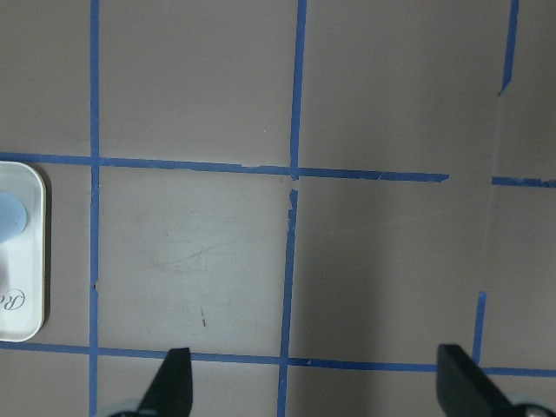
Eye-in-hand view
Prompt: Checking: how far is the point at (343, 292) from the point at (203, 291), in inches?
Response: around 6.8 in

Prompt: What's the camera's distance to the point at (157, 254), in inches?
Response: around 19.5 in

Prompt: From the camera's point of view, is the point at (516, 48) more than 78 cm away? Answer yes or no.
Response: no

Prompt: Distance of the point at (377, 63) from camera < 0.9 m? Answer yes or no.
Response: yes

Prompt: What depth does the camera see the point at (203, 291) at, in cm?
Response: around 50.1 cm

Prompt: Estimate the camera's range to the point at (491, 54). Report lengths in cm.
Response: around 46.8 cm

